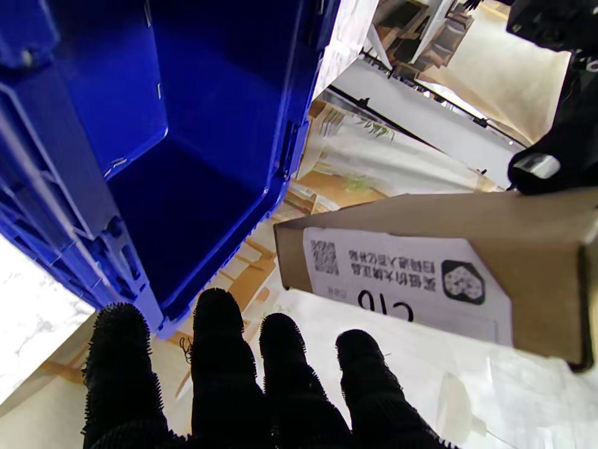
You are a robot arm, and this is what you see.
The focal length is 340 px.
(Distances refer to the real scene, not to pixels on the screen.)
From the point at (92, 287), how far is the point at (296, 206)? -> Roughly 30.5 inches
Tell me how far into the scene the point at (521, 97) sits, measured from the camera. -> Roughly 89.7 inches
What distance is the white label near (403, 281) from the camera at? -> Roughly 4.6 inches
I'd like the distance from the camera to the point at (233, 209). -> Roughly 14.1 inches
The point at (463, 111) or the point at (296, 206), which one's closer? -> The point at (296, 206)
Taking the carton near (547, 249) as the closer one, how much farther is the point at (527, 25)? -> Roughly 4.6 inches
